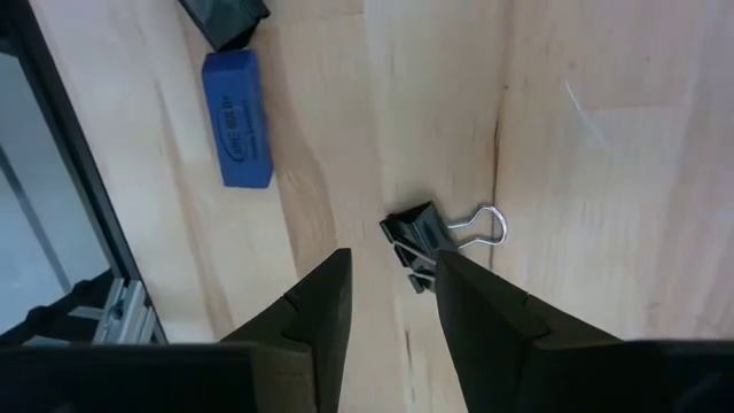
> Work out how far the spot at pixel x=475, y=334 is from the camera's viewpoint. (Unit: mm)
79 mm
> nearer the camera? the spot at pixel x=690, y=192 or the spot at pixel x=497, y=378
the spot at pixel x=497, y=378
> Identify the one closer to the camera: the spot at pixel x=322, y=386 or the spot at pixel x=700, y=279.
the spot at pixel x=322, y=386
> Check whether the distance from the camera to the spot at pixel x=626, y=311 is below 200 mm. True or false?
true
